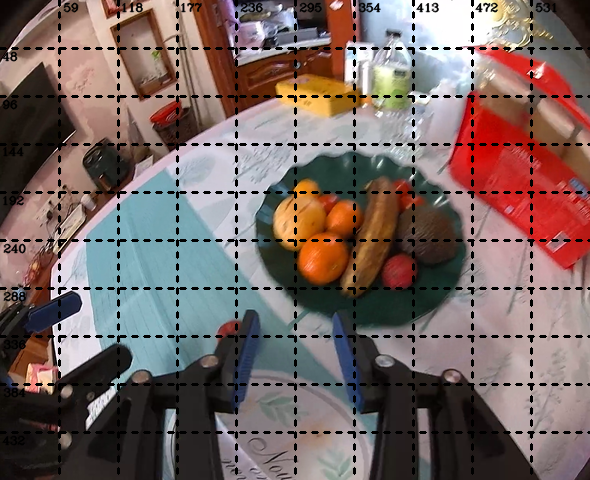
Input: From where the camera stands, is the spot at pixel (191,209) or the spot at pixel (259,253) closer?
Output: The spot at pixel (259,253).
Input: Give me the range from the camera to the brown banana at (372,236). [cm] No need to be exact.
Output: Approximately 20 cm.
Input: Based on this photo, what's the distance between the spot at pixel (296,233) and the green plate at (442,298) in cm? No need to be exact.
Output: Approximately 15 cm.
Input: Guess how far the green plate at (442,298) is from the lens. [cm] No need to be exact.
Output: Approximately 18 cm.
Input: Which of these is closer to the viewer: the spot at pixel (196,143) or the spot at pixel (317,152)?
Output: The spot at pixel (317,152).
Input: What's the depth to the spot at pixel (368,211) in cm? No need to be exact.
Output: Approximately 22 cm.
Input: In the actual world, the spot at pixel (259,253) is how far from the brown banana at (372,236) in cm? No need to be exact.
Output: Approximately 11 cm.
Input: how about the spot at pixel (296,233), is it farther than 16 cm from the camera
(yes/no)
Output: Yes.
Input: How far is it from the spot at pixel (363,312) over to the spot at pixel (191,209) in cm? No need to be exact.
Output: Approximately 27 cm.
